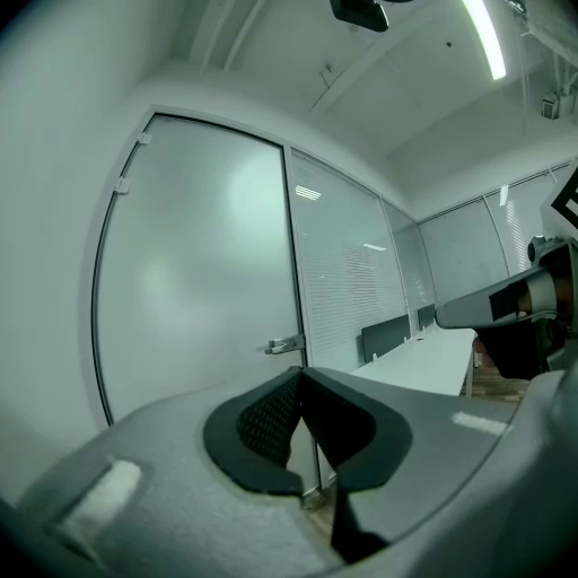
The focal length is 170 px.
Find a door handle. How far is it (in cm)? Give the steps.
Position in the image: (283, 344)
Endpoints: (263, 349), (304, 340)
Size in pixels = √((304 − 263)² + (349 − 340)²) = 42 px
Real size ≈ 19.8 cm
Depth = focal length × real size ÷ size in pixels = 170 × 19.8 ÷ 42 = 80.1 cm
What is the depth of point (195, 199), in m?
0.654
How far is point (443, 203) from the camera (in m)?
2.093
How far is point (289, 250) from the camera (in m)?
0.892
